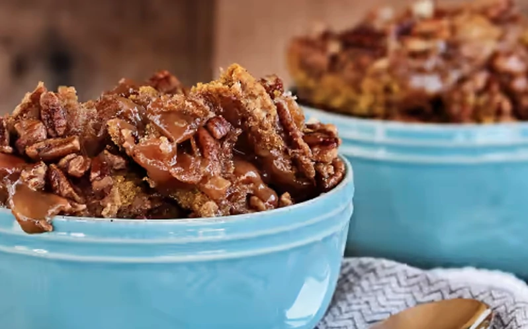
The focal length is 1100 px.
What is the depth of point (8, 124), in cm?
38.9
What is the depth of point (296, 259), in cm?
38.9
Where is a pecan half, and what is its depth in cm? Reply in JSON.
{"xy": [53, 148], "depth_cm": 37.8}
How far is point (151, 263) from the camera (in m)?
0.362
